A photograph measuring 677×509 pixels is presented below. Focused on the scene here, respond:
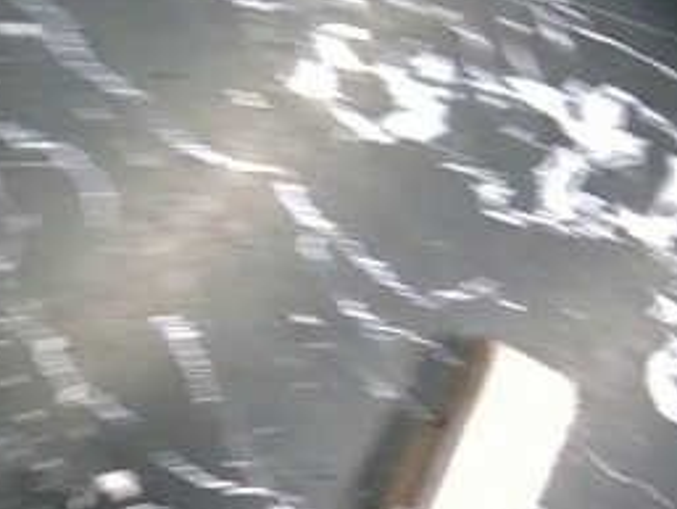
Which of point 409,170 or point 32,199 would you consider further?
point 409,170

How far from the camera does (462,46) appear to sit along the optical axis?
308 mm

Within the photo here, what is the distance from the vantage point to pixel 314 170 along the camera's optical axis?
0.297m

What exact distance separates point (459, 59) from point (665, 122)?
0.062 metres

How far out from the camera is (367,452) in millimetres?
291

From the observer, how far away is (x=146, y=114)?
28.9cm

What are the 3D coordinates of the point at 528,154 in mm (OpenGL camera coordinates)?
(52, 27, -308)

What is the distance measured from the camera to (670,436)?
0.308 m

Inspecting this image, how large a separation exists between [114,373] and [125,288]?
2.3cm

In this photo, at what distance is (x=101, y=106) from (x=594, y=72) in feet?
0.457

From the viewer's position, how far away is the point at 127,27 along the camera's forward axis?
0.291 m

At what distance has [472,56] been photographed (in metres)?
0.308

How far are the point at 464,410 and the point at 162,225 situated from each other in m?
0.097

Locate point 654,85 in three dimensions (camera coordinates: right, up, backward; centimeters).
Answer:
(8.8, 4.6, -31.7)

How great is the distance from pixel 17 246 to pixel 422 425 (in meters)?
0.124

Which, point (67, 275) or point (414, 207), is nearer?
point (67, 275)

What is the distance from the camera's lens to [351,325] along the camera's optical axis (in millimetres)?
294

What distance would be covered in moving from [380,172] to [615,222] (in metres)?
0.069

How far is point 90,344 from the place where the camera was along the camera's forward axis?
280 millimetres

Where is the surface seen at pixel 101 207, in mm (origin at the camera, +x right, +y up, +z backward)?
(-65, 13, -284)
